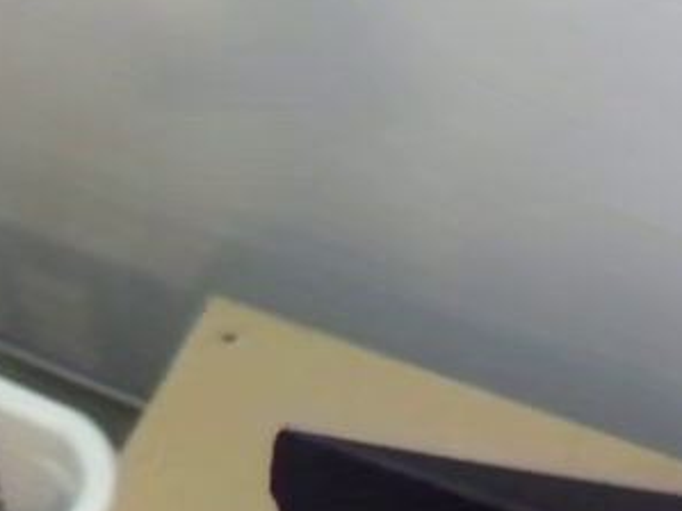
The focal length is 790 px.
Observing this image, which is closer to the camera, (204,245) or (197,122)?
(197,122)

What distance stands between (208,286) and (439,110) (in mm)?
307

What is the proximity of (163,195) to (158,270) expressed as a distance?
10.0cm

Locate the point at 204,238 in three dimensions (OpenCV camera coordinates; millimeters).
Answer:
(-120, -15, 685)

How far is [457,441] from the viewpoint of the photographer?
47.3 centimetres

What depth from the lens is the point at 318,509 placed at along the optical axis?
100 millimetres

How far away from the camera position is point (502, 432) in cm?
48.1

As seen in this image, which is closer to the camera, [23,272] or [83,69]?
[83,69]

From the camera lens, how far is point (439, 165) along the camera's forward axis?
1.813 ft

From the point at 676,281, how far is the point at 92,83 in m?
0.481

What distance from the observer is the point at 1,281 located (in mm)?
853

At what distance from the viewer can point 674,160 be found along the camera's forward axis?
0.493 meters

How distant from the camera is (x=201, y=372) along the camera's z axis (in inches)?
18.85

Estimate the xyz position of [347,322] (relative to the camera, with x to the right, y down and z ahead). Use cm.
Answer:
(0.7, 5.8, 69.5)

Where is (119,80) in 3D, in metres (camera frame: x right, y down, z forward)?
(-0.169, -0.138, 0.591)

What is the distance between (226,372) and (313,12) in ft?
0.779

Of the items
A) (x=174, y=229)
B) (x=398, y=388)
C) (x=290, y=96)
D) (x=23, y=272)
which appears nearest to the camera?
(x=398, y=388)

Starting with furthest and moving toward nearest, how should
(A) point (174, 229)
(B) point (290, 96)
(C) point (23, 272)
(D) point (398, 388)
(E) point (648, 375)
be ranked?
(C) point (23, 272), (A) point (174, 229), (E) point (648, 375), (B) point (290, 96), (D) point (398, 388)

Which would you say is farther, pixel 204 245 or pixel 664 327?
pixel 204 245

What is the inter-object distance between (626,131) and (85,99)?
0.421 metres

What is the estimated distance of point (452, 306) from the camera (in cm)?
63.9

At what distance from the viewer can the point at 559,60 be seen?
473 mm

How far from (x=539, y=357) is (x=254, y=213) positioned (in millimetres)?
267
